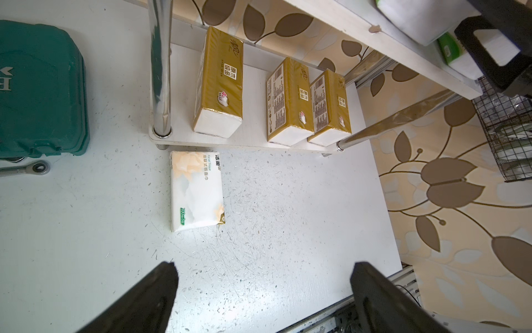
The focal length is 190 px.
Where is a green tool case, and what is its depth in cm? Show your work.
Pixel: (50, 53)
Endpoints: (44, 25), (44, 154)
Size in pixels = 154 - 25 = 129 px
Actual size ≈ 19.0 cm
Depth = focal length × actual size / size in pixels = 190 × 19.0 / 129 = 28.0 cm
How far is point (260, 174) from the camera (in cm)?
46.8
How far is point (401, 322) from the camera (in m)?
0.062
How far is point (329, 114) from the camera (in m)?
0.428
